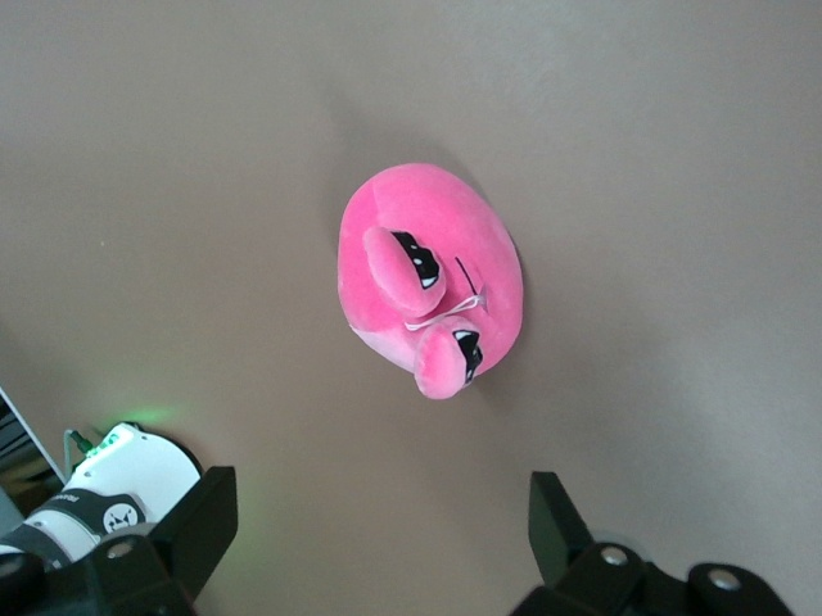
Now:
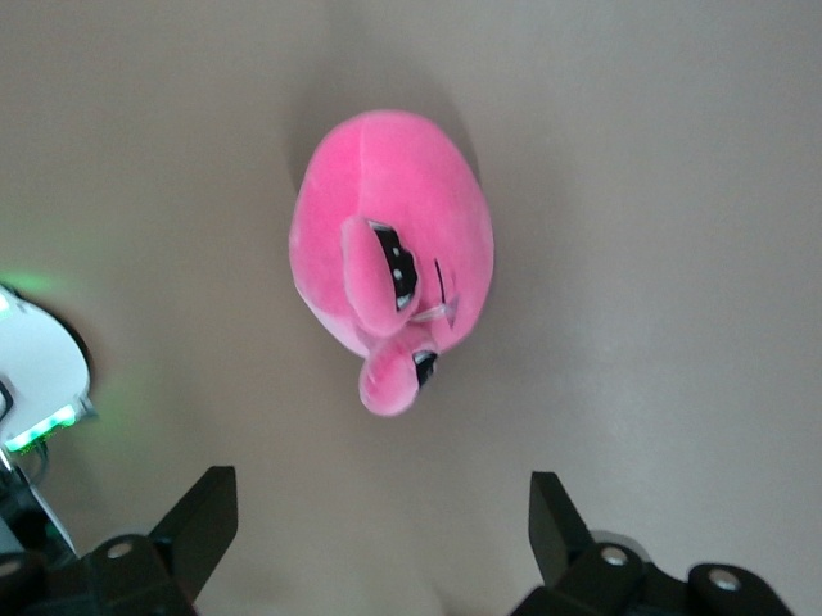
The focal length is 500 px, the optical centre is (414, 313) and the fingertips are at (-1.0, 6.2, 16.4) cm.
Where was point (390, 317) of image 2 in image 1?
[418, 292]
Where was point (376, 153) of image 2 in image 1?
[387, 191]
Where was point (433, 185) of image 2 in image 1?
[439, 201]
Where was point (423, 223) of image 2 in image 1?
[437, 230]
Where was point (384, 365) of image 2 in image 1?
[429, 345]
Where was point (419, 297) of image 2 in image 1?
[446, 284]
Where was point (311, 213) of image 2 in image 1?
[348, 256]
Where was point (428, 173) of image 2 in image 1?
[433, 194]
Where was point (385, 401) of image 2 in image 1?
[438, 378]
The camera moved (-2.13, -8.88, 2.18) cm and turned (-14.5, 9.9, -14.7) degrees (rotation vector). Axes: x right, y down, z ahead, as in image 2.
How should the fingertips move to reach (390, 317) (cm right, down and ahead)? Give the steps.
Match in image 1: (418, 292)
Lens distortion: small
Corrected for the turn = (418, 292) rotated by (14.5, -9.9, 14.7) degrees = (352, 151)
Shift in y = 151 - 317 = -166 px
Pixels from centre = 151 - 313 = -162 px
Depth = (focal length * move down - pixels from centre * move ahead) / shift = (500 * (-8.88) - (-162) * 2.18) / (-166) = (-4440 - (-353.16)) / (-166) = -4086.84 / (-166) = 24.6 cm
Right of the camera = (x - centre x) * depth / focal length = (390 - 414) * 24.6 / 500 = -1.2 cm
Down from the camera = (y - centre y) * depth / focal length = (317 - 313) * 24.6 / 500 = 0.2 cm
From the fingertips = (right, down, depth) - fingertips = (-1.2, 0.2, 24.6) - (-1.0, 6.2, 16.4) = (-0.2, -6.0, 8.2) cm
Would the fingertips close on that exact spot? no
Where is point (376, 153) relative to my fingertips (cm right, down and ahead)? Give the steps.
Match in image 1: (387, 191)
Lens distortion: small
Corrected for the turn = (387, 191) rotated by (14.5, -9.9, 14.7) degrees = (346, 26)
Shift in y = 26 - 153 = -127 px
Pixels from centre = 26 - 313 = -287 px
Depth = (focal length * move down - pixels from centre * move ahead) / shift = (500 * (-8.88) - (-287) * 2.18) / (-127) = (-4440 - (-625.66)) / (-127) = -3814.34 / (-127) = 30.0 cm
Right of the camera = (x - centre x) * depth / focal length = (376 - 414) * 30.0 / 500 = -2.3 cm
Down from the camera = (y - centre y) * depth / focal length = (153 - 313) * 30.0 / 500 = -9.6 cm
From the fingertips = (right, down, depth) - fingertips = (-2.3, -9.6, 30.0) - (-1.0, 6.2, 16.4) = (-1.3, -15.8, 13.6) cm
Would the fingertips close on that exact spot? no
